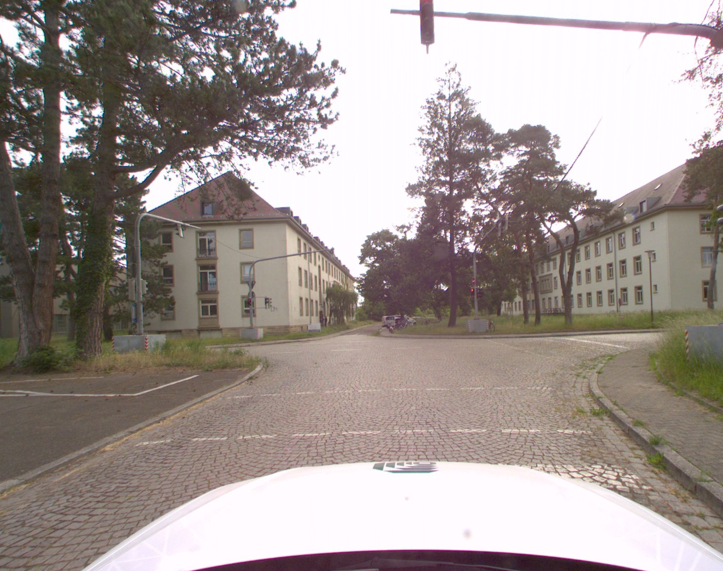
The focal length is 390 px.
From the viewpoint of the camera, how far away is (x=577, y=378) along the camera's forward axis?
28.4 ft

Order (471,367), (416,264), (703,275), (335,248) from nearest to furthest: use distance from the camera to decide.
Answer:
(471,367), (335,248), (416,264), (703,275)

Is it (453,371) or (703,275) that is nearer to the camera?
(453,371)

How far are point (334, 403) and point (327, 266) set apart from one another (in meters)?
58.6

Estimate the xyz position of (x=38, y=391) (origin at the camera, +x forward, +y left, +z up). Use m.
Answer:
(9.70, 7.49, -2.50)

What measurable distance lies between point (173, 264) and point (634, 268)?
52.2 m

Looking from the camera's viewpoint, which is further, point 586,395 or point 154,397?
point 154,397

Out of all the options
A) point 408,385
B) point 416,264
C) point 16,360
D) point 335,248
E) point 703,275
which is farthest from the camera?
point 703,275

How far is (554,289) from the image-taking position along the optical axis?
67360 mm

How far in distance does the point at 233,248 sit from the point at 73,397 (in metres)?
34.3

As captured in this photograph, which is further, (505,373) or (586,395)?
(505,373)

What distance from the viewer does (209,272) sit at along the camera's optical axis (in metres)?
42.1

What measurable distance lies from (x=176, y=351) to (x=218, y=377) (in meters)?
5.20

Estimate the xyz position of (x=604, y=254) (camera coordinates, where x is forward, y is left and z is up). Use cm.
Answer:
(5060, -3349, 424)

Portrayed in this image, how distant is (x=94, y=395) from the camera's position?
917 cm

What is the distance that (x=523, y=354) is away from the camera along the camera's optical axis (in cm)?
1391

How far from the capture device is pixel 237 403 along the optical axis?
7769 mm

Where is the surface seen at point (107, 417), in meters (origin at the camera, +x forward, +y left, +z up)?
(7.11, 4.41, -2.30)

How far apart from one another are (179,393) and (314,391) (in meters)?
3.15

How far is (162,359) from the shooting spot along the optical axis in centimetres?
1496

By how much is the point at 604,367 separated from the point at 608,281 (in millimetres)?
48614

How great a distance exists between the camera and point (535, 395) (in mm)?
6961

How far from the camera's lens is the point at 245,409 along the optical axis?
7.17 m
